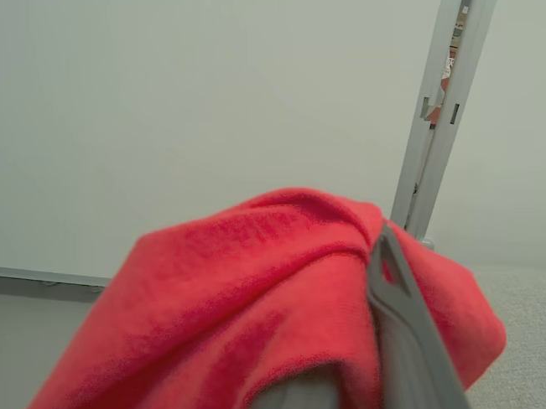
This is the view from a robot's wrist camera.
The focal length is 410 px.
Query: Checking: how far is the surface at (189, 196) from the surface at (131, 5)? Use a full sentence.
Result: The straight-line distance between the surface at (189, 196) and the surface at (131, 5) is 305 mm.
Query: From this vantage point, how far off is the surface at (182, 125)? Use a full sentence.
Result: The depth at the surface at (182, 125) is 694 mm.
Query: For this image, is the surface at (274, 4) less than 300 mm away from the camera?
Result: No.
Query: Of the two, the surface at (189, 196) and the surface at (529, 8), which is closest to the camera? Use a full sentence.
Result: Of the surface at (189, 196) and the surface at (529, 8), the camera is closer to the surface at (529, 8).
Query: Estimate the distance between the camera and the surface at (39, 19). Use a full sentence.
Result: Seen from the camera, the surface at (39, 19) lies at a depth of 642 mm.
Query: Please report the distance between the lens and the surface at (131, 5). Use a full sentence.
Result: The surface at (131, 5) is at a depth of 622 mm.
Query: Please tell me the depth of the surface at (498, 15) as seen from the camera. Use a full sentence.
Result: The picture puts the surface at (498, 15) at a depth of 579 mm.
